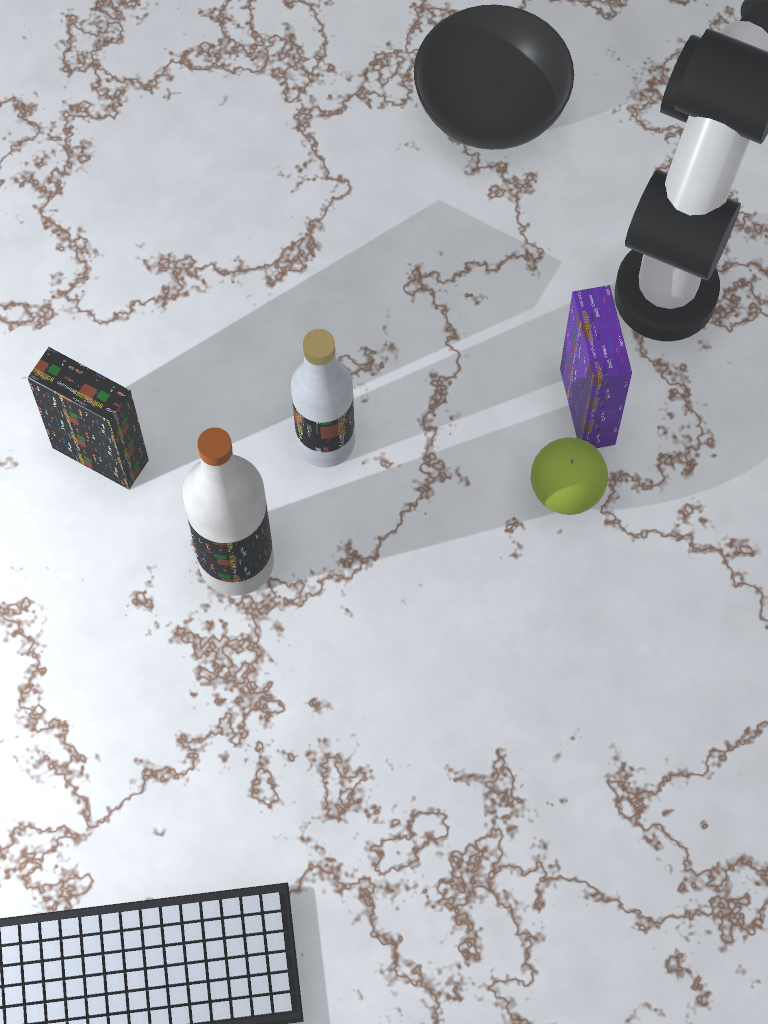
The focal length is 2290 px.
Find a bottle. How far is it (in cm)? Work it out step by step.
Position in the image: (323, 403)
Edges: (292, 399), (352, 396)
Size in pixels = √((352 − 292)² + (399 − 396)²) = 60 px
Physical size ≈ 5.8 cm
Distance = focal length × physical size / size in pixels = 2290 × 5.8 / 60 = 221.4 cm
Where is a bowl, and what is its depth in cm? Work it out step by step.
Position in the image: (493, 76)
Edges: (414, 77), (573, 77)
Size in pixels = 573 − 414 = 159 px
Physical size ≈ 16.9 cm
Distance = focal length × physical size / size in pixels = 2290 × 16.9 / 159 = 243.4 cm
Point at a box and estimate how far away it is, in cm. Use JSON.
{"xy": [595, 366], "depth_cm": 217.7}
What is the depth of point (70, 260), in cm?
242.1
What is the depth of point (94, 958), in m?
2.14
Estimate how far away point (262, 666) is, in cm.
225.7
